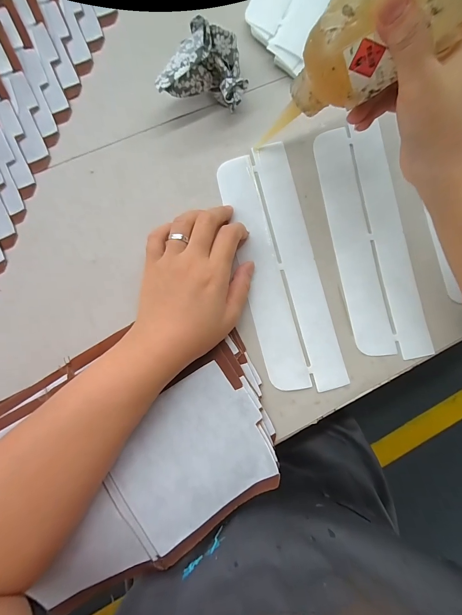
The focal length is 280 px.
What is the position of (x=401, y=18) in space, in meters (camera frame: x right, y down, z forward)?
(0.091, -0.156, 0.153)

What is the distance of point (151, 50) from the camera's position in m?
0.257

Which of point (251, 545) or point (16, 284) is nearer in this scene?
point (251, 545)

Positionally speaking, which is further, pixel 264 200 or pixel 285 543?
pixel 264 200

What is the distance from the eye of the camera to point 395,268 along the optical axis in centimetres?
26.3

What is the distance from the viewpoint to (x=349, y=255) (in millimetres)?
264

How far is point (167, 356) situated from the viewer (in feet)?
0.668

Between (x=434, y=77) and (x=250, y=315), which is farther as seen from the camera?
(x=250, y=315)

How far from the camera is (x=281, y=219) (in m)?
0.263

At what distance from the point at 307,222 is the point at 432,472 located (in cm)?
116.5

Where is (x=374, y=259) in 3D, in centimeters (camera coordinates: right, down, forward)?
(13.4, -4.5, 26.6)

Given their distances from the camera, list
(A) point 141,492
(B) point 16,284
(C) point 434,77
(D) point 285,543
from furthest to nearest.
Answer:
1. (B) point 16,284
2. (A) point 141,492
3. (D) point 285,543
4. (C) point 434,77

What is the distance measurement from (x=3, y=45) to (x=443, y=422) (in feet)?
4.325

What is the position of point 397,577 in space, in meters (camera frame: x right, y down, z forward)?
(0.098, 0.159, 0.167)

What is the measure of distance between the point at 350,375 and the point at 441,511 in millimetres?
1128

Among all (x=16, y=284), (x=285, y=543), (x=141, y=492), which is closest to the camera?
(x=285, y=543)

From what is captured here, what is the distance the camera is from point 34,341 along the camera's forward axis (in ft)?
0.807

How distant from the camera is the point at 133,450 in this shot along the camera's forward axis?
0.226m

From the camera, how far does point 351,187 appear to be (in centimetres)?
26.9

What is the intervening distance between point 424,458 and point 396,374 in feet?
3.435

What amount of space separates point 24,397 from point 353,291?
0.296 m

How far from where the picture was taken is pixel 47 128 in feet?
0.818

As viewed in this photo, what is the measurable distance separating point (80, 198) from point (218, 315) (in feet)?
0.534
